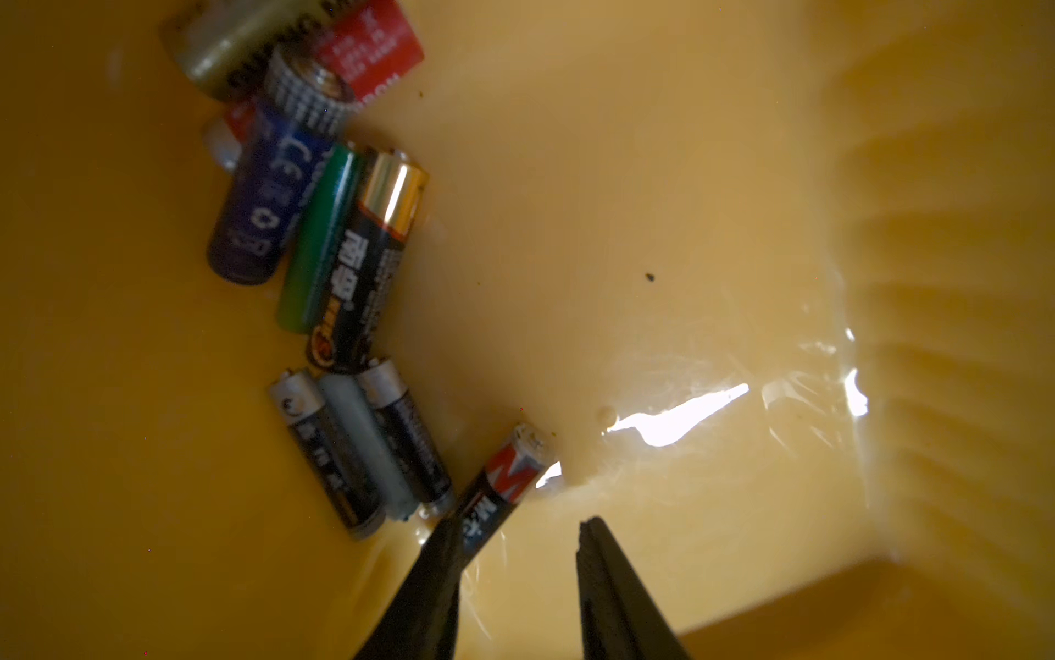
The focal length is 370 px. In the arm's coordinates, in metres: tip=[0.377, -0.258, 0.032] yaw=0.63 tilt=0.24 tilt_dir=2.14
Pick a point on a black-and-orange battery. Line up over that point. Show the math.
Black-and-orange battery: at (379, 221)
Spot straight below the gripper: (522, 512)
Error right in the picture ≈ -0.031 m
Error up in the picture ≈ 0.073 m
Picture right, in the arm's axes = (cos(yaw), sin(yaw)) = (cos(0.63), sin(0.63)) = (0.808, 0.589)
Picture up, in the arm's axes = (-sin(yaw), cos(yaw)) = (-0.589, 0.808)
Move = error right × picture right + error up × picture up = -0.031 × (0.808, 0.589) + 0.073 × (-0.589, 0.808) = (-0.068, 0.041) m
Target = tip + move = (0.377, -0.258) + (-0.068, 0.041) = (0.309, -0.217) m
Distance to move = √((-0.068)² + 0.041²) = 0.079 m
Lined up already (within 0.02 m)? 0.079 ≥ 0.02, so no
